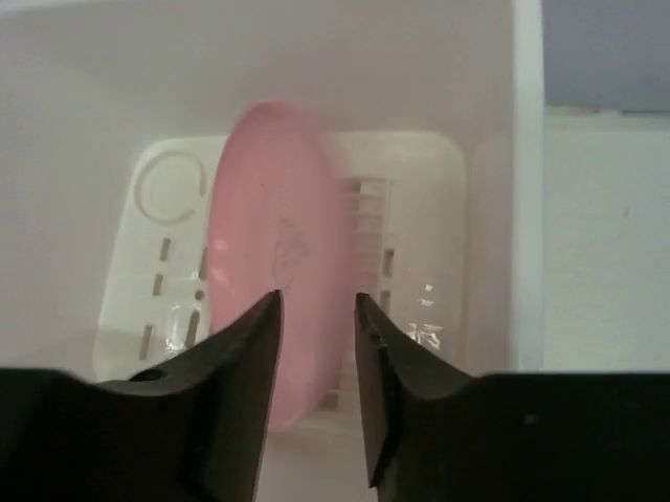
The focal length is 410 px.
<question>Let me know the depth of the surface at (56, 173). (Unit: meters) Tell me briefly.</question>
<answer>It's about 0.309 m away.</answer>
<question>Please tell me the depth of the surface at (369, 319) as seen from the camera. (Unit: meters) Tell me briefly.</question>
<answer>Estimated at 0.117 m.</answer>
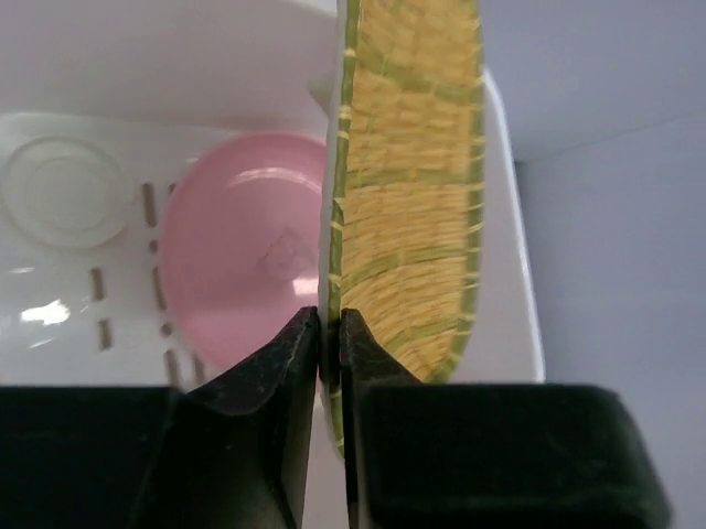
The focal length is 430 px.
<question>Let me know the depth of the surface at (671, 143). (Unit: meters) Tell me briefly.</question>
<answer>It's about 0.594 m away.</answer>
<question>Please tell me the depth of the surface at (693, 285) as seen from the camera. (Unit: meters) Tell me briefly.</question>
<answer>Estimated at 0.583 m.</answer>
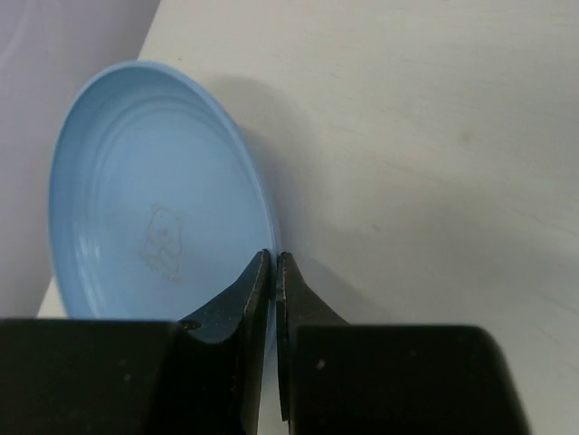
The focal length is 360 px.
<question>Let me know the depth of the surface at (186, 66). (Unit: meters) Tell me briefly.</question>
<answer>It's about 0.280 m away.</answer>
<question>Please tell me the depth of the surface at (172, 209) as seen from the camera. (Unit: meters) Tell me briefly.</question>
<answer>Estimated at 0.208 m.</answer>
